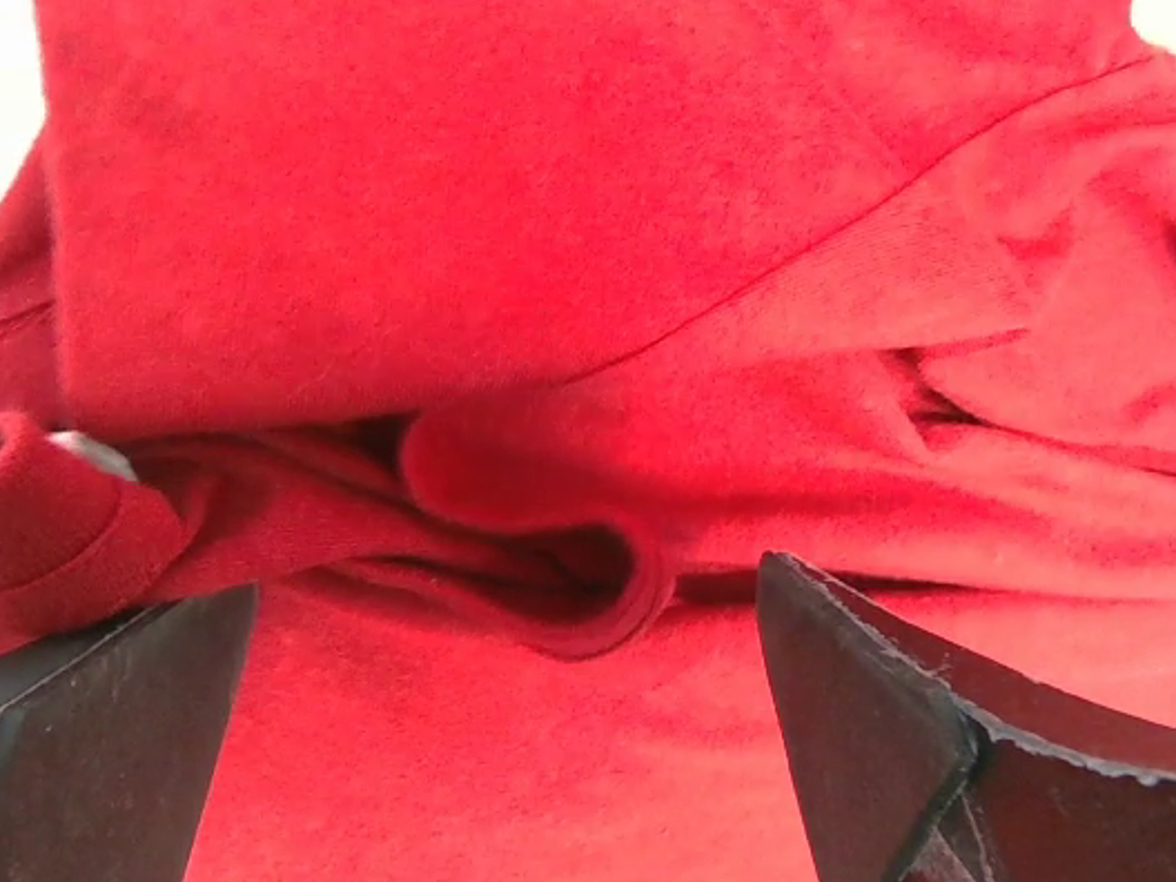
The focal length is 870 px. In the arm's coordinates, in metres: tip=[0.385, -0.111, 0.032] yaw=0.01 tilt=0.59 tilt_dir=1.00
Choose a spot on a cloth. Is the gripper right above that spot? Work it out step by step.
Cloth: pixel (535, 531)
Where the gripper would land: (498, 565)
Gap right in the image ≈ 0.004 m
Gap up in the image ≈ 0.009 m
Image right, in the arm's axes = (cos(yaw), sin(yaw)) = (cos(0.01), sin(0.01)) = (1.000, 0.010)
Image up, in the arm's axes = (-sin(yaw), cos(yaw)) = (-0.010, 1.000)
Move = gap right × image right + gap up × image up = 0.004 × (1.000, 0.010) + 0.009 × (-0.010, 1.000) = (0.004, 0.009) m
New position = tip + move = (0.385, -0.111) + (0.004, 0.009) = (0.389, -0.102) m
Length of the move = √(0.004² + 0.009²) = 0.010 m
Lined up (within 0.02 m)? 0.010 < 0.02, so yes
